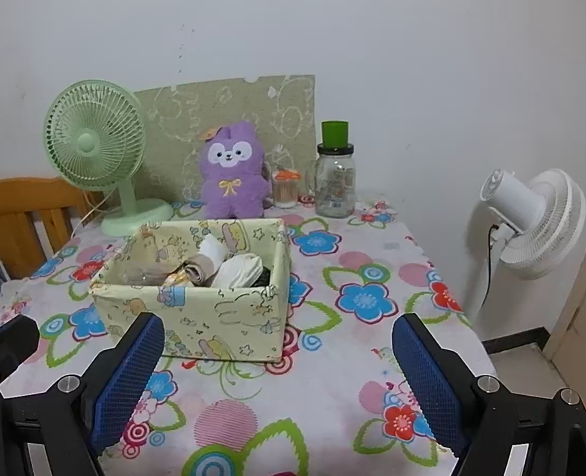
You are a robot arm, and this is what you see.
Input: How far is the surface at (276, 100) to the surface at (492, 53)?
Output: 583 mm
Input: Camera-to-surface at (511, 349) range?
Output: 1130 mm
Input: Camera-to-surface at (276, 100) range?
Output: 673 mm
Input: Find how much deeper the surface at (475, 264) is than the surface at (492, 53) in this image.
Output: 277 mm
